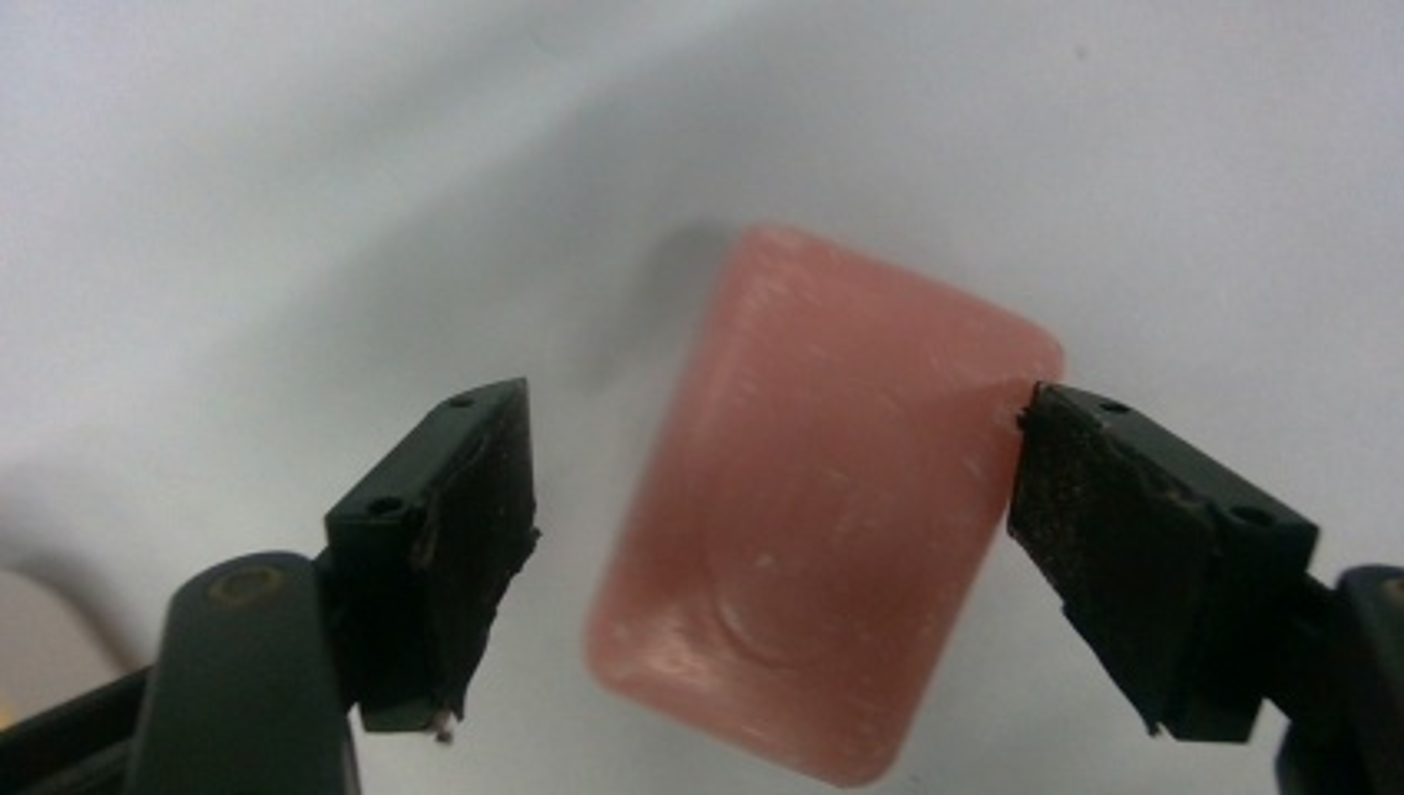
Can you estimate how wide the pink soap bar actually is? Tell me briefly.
About 2.0 inches.
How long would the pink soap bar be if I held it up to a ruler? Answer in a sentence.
It's 3.0 inches long.
